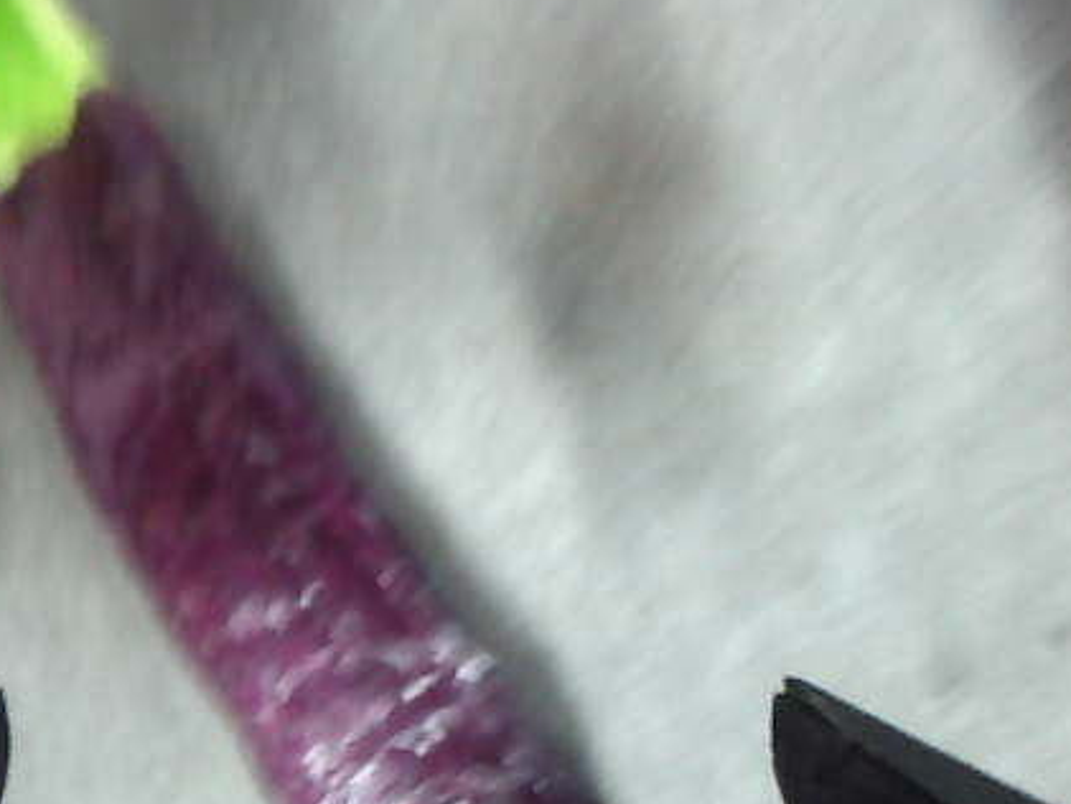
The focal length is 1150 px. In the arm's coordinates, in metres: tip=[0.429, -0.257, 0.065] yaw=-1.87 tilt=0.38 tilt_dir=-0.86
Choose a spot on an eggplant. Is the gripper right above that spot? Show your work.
Eggplant: pixel (321, 644)
Spot straight below the gripper: (363, 690)
Gap right in the picture ~ -0.005 m
Gap up in the picture ~ 0.006 m
Picture right, in the arm's axes = (cos(yaw), sin(yaw)) = (cos(-1.87), sin(-1.87)) = (-0.295, -0.956)
Picture up, in the arm's axes = (-sin(yaw), cos(yaw)) = (0.956, -0.295)
Move = gap right * picture right + gap up * picture up = -0.005 * (-0.295, -0.956) + 0.006 * (0.956, -0.295) = (0.007, 0.003) m
New position = tip + move = (0.429, -0.257) + (0.007, 0.003) = (0.436, -0.254) m
Length of the move = sqrt(0.007**2 + 0.003**2) = 0.008 m
Lined up (within 0.02 m)? 0.008 < 0.02, so yes
